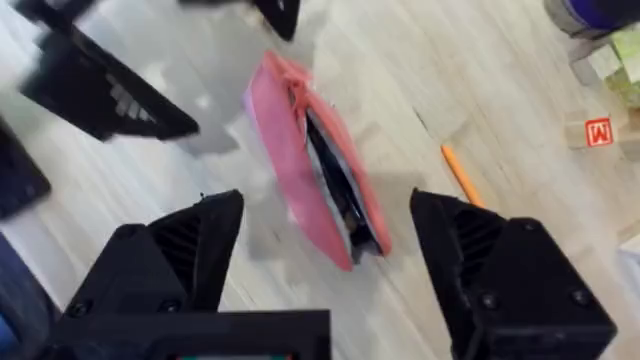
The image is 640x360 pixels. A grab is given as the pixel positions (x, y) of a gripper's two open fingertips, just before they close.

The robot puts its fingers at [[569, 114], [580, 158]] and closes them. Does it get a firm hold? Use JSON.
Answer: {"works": true}

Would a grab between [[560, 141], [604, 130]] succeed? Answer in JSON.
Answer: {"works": true}

